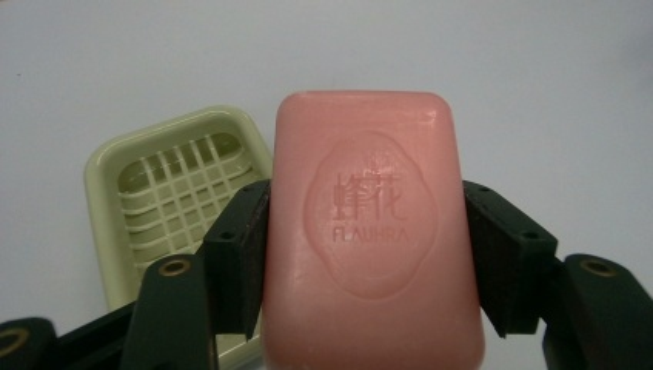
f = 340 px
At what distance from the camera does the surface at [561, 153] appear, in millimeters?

218 millimeters.

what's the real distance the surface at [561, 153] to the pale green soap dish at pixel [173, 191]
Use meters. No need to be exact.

0.24 meters.

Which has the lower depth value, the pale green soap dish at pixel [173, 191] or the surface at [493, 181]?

The pale green soap dish at pixel [173, 191].

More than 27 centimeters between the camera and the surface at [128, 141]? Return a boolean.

False

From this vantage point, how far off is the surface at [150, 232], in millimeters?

163 millimeters.

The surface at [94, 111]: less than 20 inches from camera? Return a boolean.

True

